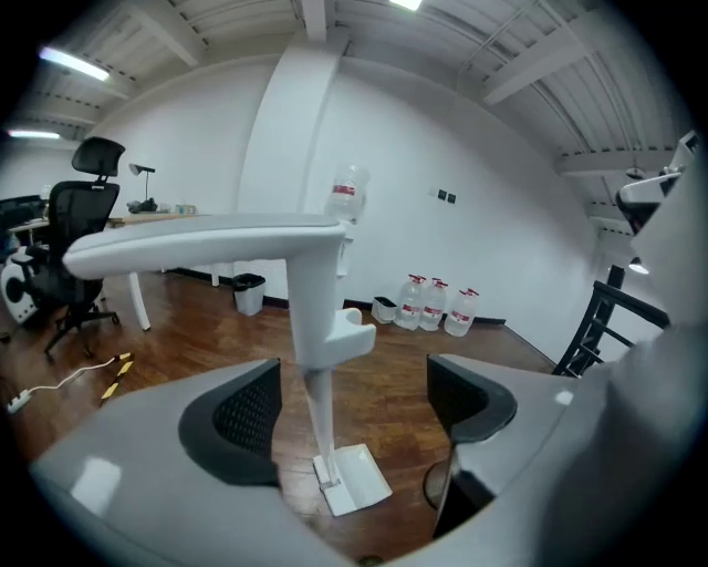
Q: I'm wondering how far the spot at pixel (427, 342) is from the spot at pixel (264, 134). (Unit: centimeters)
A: Somewhere around 224.2 cm.
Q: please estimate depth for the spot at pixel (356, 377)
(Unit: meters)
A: 0.922 m, roughly.
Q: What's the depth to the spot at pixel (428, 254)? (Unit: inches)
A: 64.6 in from the camera.
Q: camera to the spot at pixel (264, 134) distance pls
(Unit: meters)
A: Somewhere near 0.978 m.
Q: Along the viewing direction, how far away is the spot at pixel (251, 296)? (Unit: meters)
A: 1.170 m, roughly.
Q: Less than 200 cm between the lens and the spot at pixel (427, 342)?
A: Yes
